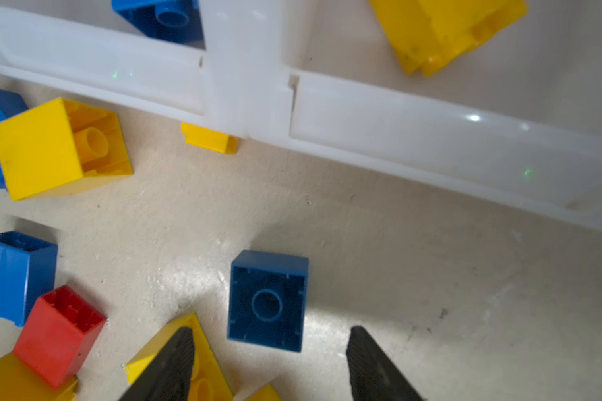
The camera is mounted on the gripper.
Question: From the camera's view, is the claim 'the dark blue lego at <268, 276> is not right of the small yellow lego at <59, 145>' mistaken?
Answer: Yes

Question: If the blue brick at <17, 260> were slid left in the camera's view with the gripper held still, would the two get closer?
Answer: No

Question: If the image were rotated 180 degrees, which side of the small yellow lego at <59, 145> would the dark blue lego at <268, 276> be on, left or right?
Answer: Left

